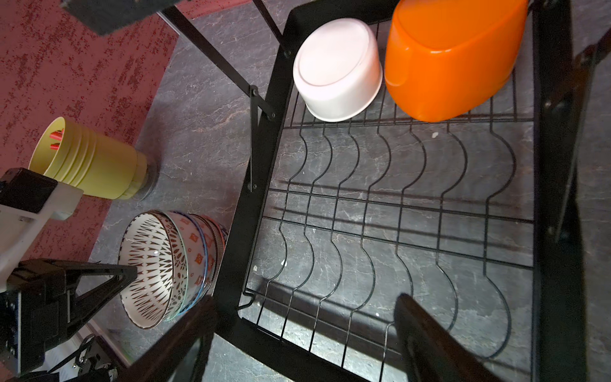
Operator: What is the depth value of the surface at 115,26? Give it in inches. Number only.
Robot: 4.4
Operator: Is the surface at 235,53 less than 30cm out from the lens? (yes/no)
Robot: no
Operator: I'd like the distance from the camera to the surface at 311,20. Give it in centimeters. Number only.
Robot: 31.5
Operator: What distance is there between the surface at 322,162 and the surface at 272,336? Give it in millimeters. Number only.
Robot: 207
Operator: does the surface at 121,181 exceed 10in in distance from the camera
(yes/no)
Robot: yes
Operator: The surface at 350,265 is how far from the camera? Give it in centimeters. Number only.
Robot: 24.9
